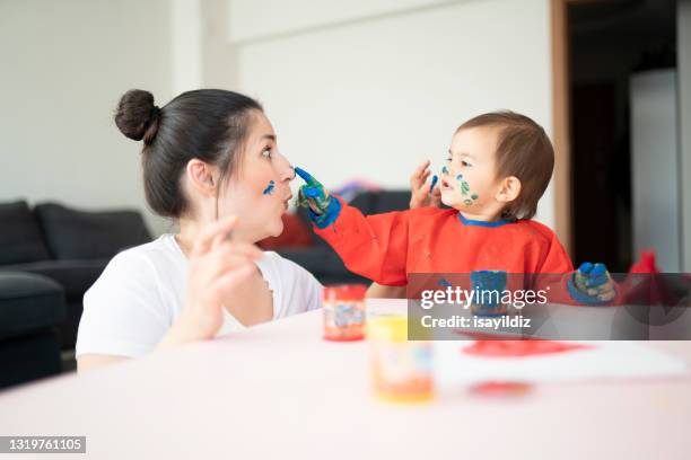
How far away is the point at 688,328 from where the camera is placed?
3.29 ft

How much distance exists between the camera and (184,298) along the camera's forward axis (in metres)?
1.11

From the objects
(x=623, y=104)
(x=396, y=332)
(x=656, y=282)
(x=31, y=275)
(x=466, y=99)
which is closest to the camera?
(x=396, y=332)

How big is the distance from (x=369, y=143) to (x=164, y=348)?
4258 millimetres

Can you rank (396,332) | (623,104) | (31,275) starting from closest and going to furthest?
(396,332) < (31,275) < (623,104)

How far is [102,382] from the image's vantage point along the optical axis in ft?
2.08

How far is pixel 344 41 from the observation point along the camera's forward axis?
500 centimetres

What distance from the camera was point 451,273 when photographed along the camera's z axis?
1.45 m

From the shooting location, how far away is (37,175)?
444cm

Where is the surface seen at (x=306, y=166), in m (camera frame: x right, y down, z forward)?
(-0.31, -0.51, 5.24)

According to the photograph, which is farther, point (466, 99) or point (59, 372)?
point (466, 99)

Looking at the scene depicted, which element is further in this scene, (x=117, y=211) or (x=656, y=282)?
(x=117, y=211)

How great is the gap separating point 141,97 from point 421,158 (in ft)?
11.7

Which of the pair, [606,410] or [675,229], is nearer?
[606,410]

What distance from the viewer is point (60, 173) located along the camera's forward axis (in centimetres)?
458

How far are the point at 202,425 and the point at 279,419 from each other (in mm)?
62

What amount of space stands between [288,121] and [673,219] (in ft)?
10.4

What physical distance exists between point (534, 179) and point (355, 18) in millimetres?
3639

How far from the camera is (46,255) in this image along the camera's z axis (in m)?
4.12

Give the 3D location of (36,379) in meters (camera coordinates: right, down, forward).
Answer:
(-1.31, 0.64, 2.80)

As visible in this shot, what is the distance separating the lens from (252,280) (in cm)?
125

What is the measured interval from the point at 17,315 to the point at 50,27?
259cm

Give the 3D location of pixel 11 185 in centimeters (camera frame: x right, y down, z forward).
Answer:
(-217, -29, 429)
